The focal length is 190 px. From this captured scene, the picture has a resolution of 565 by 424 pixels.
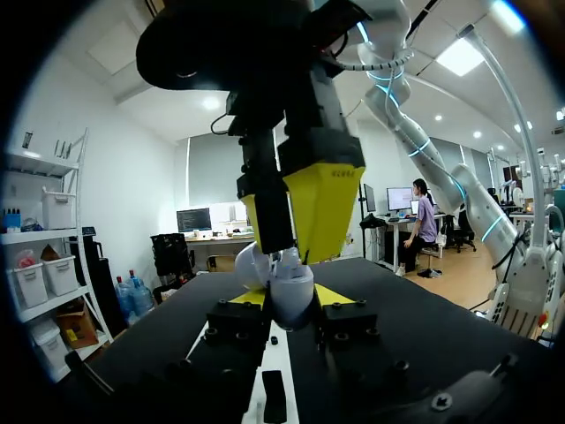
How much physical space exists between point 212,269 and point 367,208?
1.903 metres

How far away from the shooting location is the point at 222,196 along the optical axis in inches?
114.35

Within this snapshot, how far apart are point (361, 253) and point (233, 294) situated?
2958mm

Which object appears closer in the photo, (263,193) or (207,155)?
(263,193)

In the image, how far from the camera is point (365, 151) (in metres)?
2.959

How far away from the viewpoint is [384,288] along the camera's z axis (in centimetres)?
40.1

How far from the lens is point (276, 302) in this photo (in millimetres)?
88

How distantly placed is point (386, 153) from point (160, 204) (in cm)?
398.5

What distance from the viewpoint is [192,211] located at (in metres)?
2.587

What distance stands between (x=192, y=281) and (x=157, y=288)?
1.608m

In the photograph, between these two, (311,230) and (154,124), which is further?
(154,124)

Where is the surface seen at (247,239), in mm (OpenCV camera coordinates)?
(-537, 298, 2237)

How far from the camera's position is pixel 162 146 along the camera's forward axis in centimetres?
243.7

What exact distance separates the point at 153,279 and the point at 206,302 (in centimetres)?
243.7

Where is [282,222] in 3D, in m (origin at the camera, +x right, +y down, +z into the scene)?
(-0.005, 0.004, 0.101)

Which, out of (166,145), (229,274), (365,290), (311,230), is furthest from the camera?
(166,145)

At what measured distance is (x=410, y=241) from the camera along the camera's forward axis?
6.047ft

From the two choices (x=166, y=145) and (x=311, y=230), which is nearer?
(x=311, y=230)

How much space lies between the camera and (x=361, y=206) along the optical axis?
2.454m

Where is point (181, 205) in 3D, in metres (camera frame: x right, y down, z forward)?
(-1.922, -0.179, 2.852)

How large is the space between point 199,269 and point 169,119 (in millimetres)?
2372

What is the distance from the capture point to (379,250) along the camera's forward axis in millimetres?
2708

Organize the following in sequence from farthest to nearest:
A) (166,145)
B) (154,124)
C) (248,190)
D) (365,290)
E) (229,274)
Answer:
(166,145) → (154,124) → (229,274) → (365,290) → (248,190)
